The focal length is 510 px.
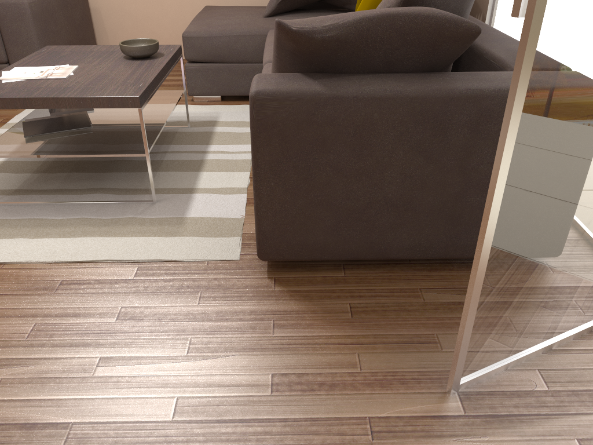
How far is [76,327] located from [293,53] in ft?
4.13

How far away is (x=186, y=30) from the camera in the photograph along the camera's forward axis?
3847 mm

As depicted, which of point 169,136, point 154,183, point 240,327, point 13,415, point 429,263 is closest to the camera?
point 13,415

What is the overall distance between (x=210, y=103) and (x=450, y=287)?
2.68 m

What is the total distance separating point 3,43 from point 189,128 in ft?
5.40

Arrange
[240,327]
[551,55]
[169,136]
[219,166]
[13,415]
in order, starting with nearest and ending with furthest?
[551,55] < [13,415] < [240,327] < [219,166] < [169,136]

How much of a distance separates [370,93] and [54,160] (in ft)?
7.11

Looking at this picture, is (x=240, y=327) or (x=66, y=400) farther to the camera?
(x=240, y=327)

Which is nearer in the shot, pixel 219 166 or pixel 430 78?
pixel 430 78

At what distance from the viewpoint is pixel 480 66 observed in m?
2.27

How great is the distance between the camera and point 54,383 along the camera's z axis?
161cm

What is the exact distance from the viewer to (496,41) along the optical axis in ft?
7.87

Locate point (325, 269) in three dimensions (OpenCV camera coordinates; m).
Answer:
(0.12, 0.20, 2.13)

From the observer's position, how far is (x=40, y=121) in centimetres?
284

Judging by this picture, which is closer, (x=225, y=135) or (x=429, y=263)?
(x=429, y=263)

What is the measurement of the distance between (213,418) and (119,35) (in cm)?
470

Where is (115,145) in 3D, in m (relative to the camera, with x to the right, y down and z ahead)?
(-0.91, -0.39, 2.59)

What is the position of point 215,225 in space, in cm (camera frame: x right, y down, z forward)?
(-39, 1, 244)

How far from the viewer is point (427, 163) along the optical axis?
1.86 m

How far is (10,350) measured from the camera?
68.4 inches

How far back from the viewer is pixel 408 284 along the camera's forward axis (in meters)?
2.05

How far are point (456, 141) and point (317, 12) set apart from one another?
2.81m

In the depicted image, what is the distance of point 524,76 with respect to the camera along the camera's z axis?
108 centimetres
